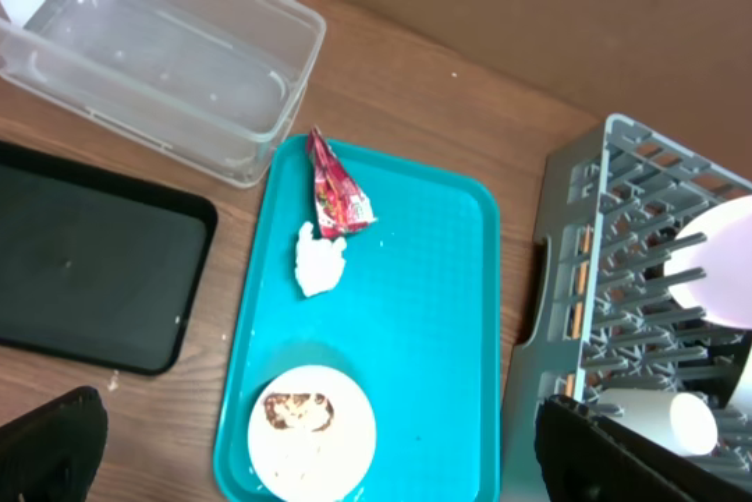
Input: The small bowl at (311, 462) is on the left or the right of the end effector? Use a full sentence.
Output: In the photo, the small bowl at (311, 462) is found to the left of the gripper.
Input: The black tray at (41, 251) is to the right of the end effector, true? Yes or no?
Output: No
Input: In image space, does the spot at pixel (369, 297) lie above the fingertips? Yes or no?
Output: Yes.
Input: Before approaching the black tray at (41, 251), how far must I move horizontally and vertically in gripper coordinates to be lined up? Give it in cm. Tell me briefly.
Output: You'd move 28.0 centimeters to the left and 12.3 centimeters down.
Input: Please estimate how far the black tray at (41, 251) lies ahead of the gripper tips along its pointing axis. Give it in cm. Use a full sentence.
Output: Projected onto the approach axis, the distance from the fingertips to the black tray at (41, 251) comes to 32.9 centimeters.
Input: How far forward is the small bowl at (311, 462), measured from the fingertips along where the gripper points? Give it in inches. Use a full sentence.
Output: Counting only the direction the gripper points, the small bowl at (311, 462) is ahead of the jaw tips by 9.0 inches.
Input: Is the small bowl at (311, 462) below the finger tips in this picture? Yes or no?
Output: Yes.
